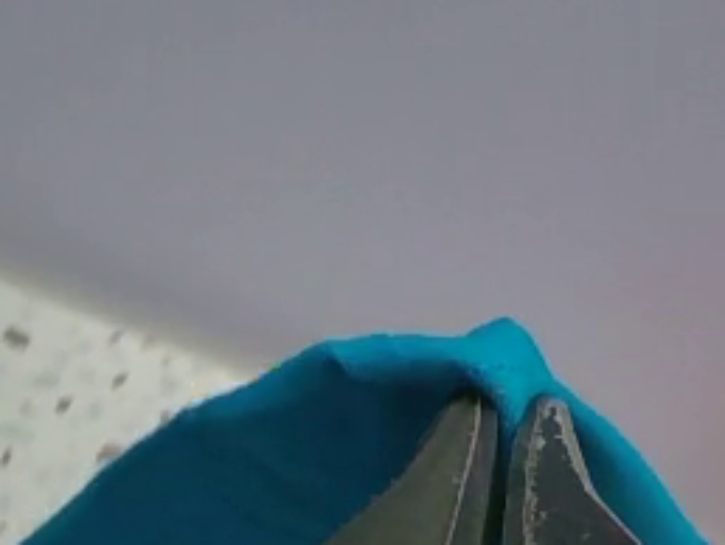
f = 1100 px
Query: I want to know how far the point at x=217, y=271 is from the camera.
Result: Looks like 89.3 cm.
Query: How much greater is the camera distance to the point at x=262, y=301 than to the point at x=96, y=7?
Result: The point at x=262, y=301 is 14.8 cm farther back.
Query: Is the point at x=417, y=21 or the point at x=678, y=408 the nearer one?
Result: It's the point at x=417, y=21.
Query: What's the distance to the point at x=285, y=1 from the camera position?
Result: 73.8 cm.
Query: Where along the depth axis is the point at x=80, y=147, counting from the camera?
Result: Depth: 83.3 cm.
